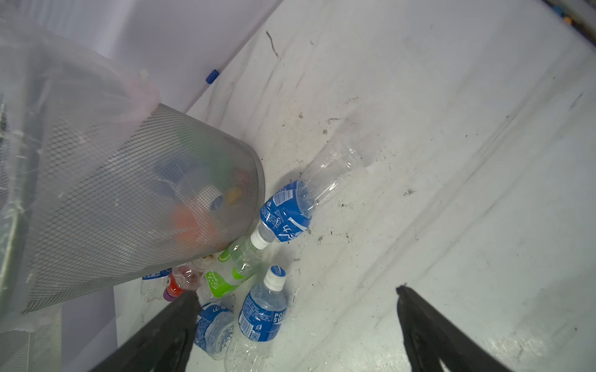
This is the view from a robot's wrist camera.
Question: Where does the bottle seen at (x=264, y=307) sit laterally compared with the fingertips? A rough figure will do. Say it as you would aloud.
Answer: left by four centimetres

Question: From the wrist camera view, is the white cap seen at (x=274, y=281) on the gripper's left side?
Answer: yes

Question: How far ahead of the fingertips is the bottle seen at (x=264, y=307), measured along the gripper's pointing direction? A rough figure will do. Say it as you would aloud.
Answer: thirteen centimetres

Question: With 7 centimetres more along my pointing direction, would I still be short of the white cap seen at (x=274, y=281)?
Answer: yes

